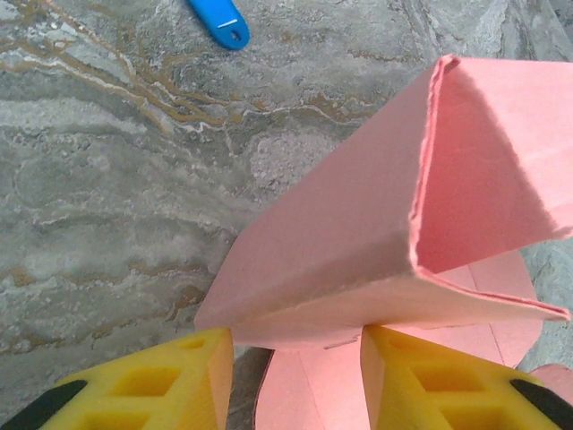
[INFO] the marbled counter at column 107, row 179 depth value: 12.2 centimetres
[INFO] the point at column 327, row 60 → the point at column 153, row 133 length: 11.2 centimetres
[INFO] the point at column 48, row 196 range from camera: 11.1 centimetres
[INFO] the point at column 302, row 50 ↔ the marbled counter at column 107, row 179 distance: 12.3 centimetres
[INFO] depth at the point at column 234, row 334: 10.8 centimetres
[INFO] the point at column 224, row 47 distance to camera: 16.0 centimetres
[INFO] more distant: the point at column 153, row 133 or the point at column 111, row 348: the point at column 153, row 133
